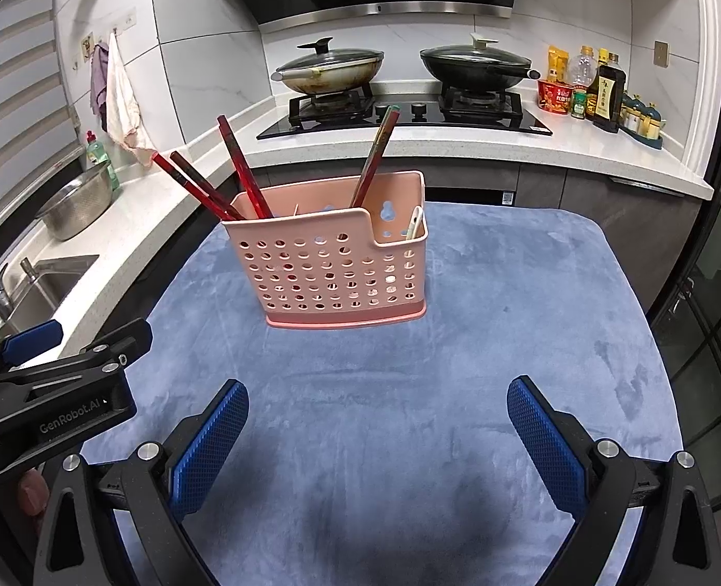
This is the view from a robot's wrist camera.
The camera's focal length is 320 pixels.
Query: Q: distance between the surface at [543, 176] and the small white utensil at [414, 222] in mm?
Result: 514 millimeters
Query: Does the small white utensil at [414, 222] lie farther from the camera than the surface at [543, 176]? (Y/N)
Result: N
Query: Is the surface at [413, 107] or the surface at [429, 245] the nearer one?
Result: The surface at [429, 245]
